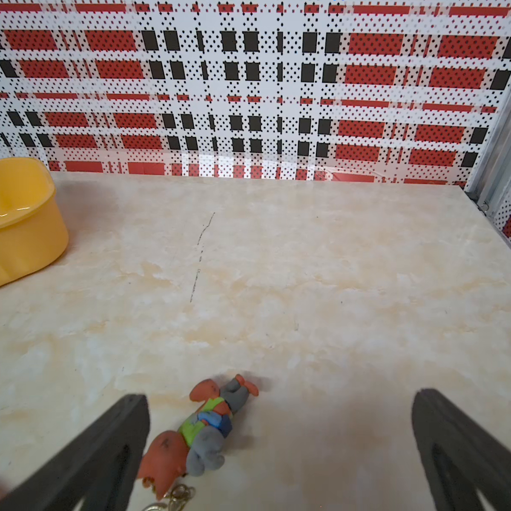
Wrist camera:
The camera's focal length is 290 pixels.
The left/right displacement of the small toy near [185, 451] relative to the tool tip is 5.4 centimetres left.
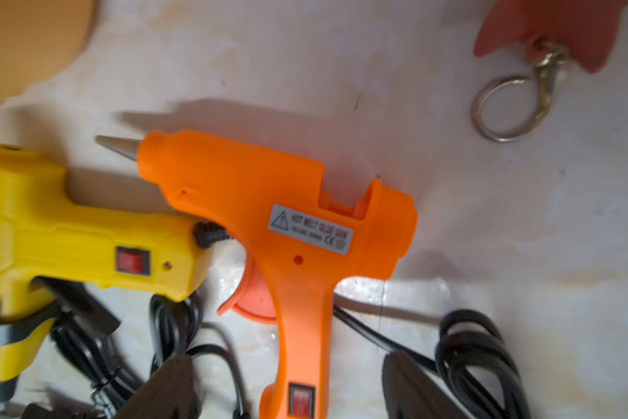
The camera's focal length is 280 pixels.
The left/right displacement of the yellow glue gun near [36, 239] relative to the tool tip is 10.7 centimetres left.
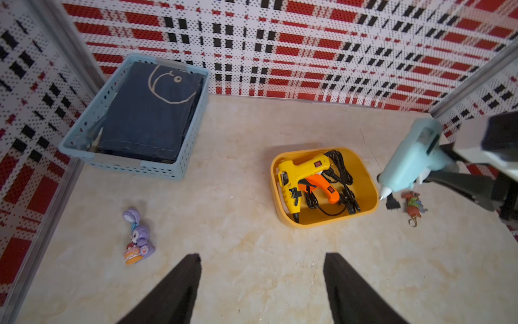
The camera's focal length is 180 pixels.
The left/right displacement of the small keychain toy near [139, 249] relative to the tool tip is 20.9 centimetres left.
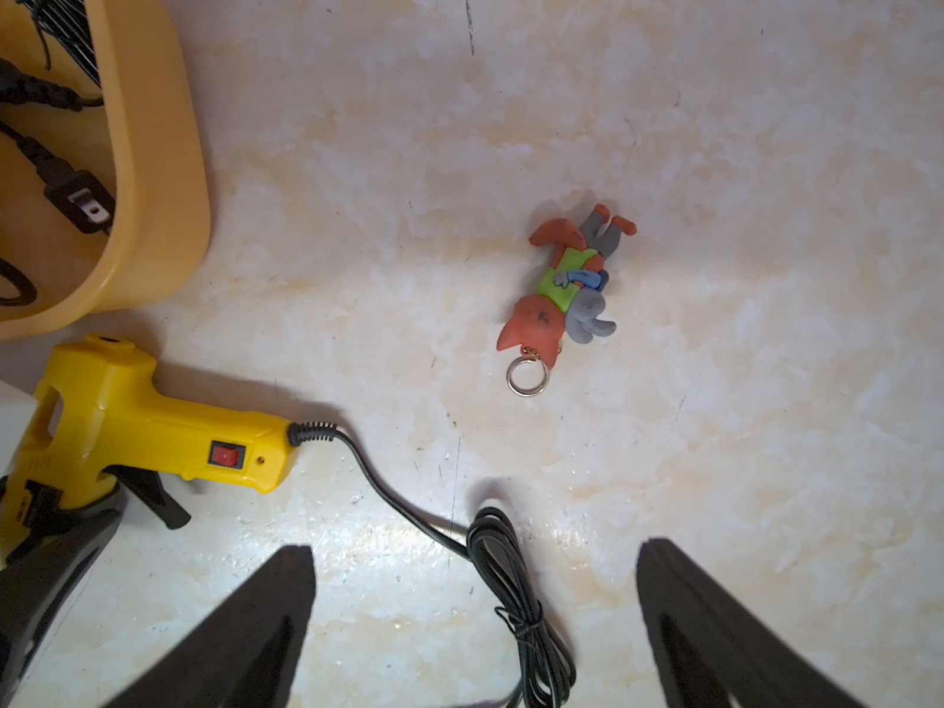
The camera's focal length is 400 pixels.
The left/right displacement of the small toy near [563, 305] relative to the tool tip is 4.3 centimetres right.
